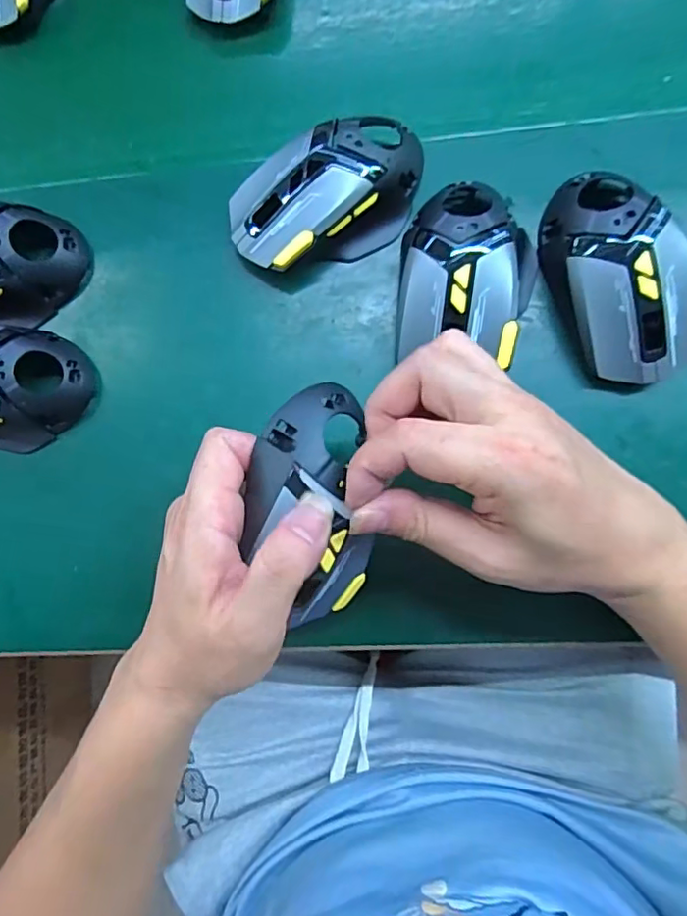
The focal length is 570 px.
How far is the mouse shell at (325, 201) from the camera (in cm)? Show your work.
Edges: (228, 201), (413, 200)
True span ~ 10.9 cm
Apparent span = sqrt((413 - 228)**2 + (201 - 200)**2) = 185 px
Depth = focal length * true span / apparent span = 570 * 10.9 / 185 = 33.6 cm
